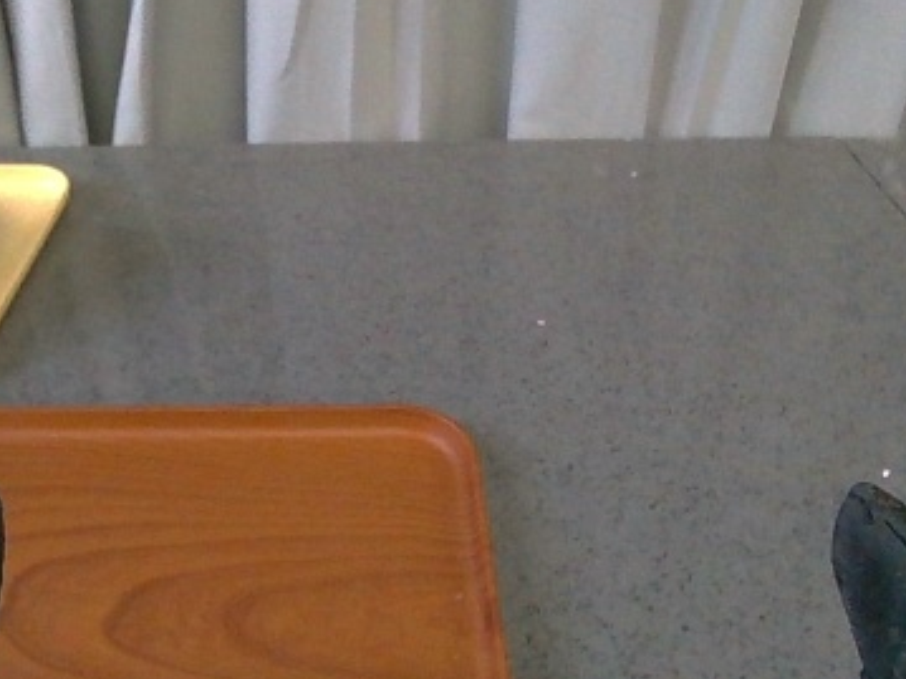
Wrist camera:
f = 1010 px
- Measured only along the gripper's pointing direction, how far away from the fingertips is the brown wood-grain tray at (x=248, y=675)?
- 16.1 cm.
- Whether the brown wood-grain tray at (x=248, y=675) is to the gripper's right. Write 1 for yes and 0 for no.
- 0
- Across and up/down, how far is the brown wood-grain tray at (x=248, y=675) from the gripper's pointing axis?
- 4.0 cm to the left / 22.7 cm down.
